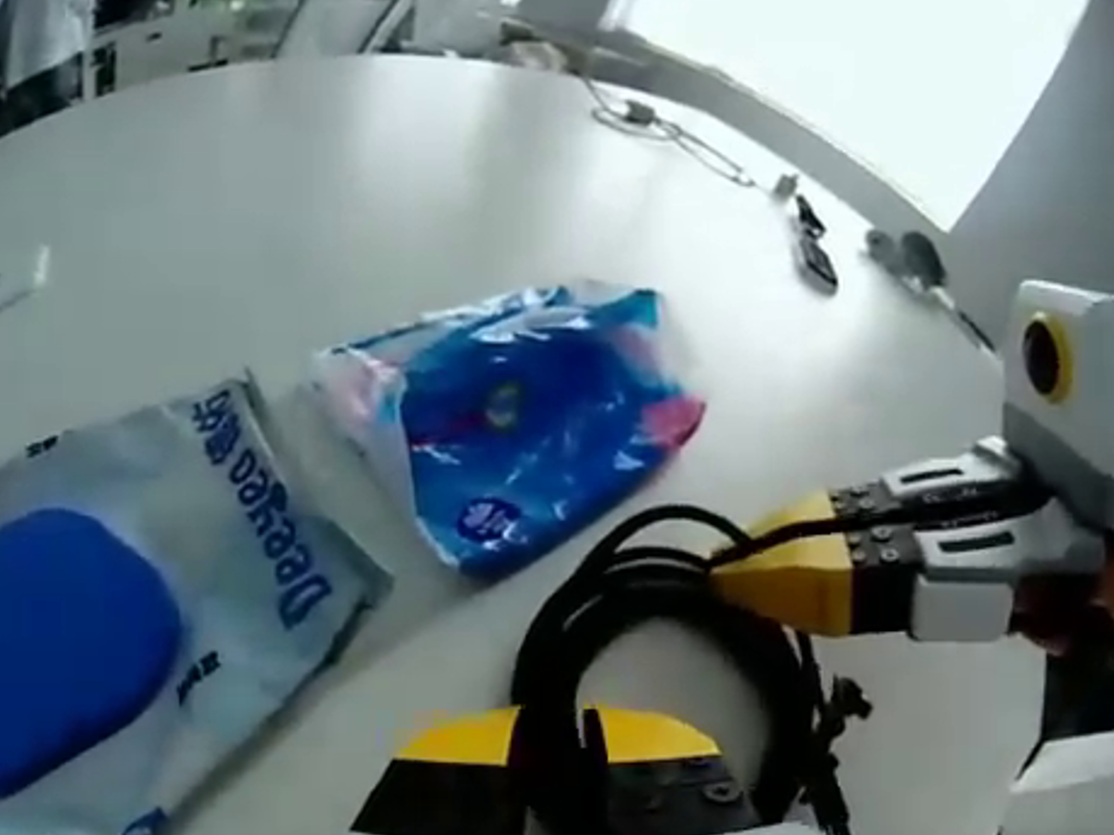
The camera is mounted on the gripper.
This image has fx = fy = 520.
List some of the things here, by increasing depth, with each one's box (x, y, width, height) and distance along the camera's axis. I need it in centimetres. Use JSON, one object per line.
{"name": "blue plastic package", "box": [315, 283, 390, 295], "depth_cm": 17.3}
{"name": "white cable", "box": [579, 73, 179, 116], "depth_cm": 70.2}

